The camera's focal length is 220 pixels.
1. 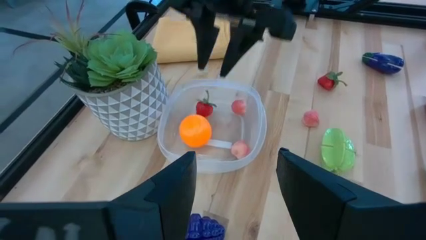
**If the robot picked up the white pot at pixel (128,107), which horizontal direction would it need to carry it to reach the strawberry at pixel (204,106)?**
Right.

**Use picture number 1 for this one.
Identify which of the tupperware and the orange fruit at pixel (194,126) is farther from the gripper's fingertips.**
The tupperware.

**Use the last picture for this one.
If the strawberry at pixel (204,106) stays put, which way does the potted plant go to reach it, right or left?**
Right.

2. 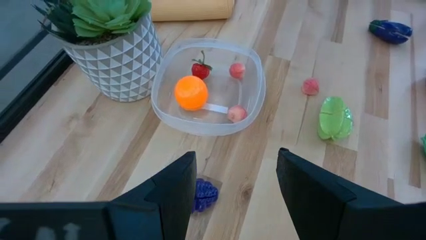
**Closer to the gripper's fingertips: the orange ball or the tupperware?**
The orange ball.

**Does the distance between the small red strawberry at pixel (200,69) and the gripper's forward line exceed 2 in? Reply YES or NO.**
NO.

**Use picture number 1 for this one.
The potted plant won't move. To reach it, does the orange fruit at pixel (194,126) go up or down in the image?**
Up.

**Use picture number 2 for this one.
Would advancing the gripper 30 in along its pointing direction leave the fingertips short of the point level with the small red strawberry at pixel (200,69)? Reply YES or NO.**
NO.

